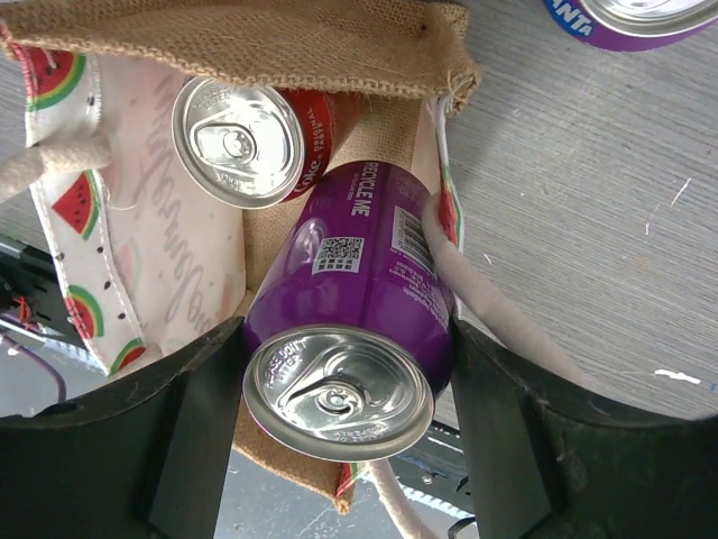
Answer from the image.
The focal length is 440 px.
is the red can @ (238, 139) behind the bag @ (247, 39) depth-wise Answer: yes
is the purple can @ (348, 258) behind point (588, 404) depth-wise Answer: yes
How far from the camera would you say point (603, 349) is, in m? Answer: Roughly 0.323 m from the viewpoint.
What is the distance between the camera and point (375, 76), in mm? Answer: Close to 113 mm.
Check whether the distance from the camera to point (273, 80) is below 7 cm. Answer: no
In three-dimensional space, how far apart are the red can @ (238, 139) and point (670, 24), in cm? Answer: It comes to 13.9 cm.
